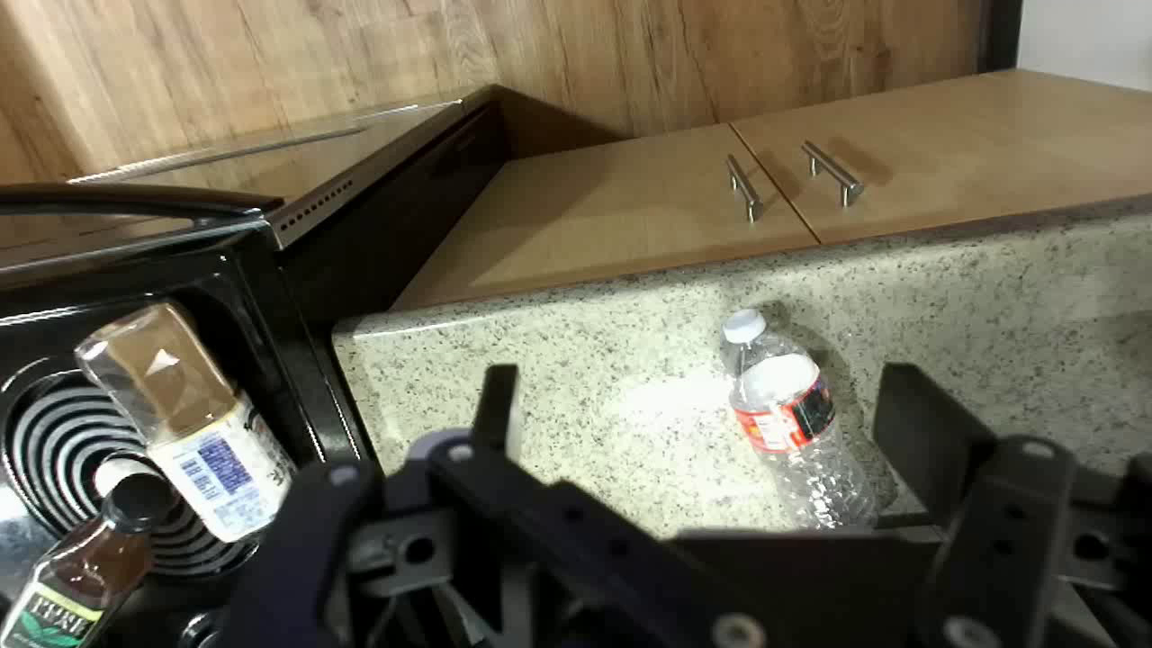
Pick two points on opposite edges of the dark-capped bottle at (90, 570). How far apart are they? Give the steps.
Real size ≈ 6.4 cm
Edges: (57, 544), (126, 599)
Apparent size = √((126 − 57)² + (599 − 544)²) = 88 px
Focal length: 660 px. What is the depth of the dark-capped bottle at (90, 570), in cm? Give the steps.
Depth = focal length × real size ÷ apparent size = 660 × 6.4 ÷ 88 = 48.0 cm
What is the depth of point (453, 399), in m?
0.54
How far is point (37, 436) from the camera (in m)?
0.51
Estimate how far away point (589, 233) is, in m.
0.73
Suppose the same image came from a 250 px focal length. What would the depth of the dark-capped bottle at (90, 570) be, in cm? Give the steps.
Depth = focal length × real size ÷ apparent size = 250 × 6.4 ÷ 88 = 18.2 cm
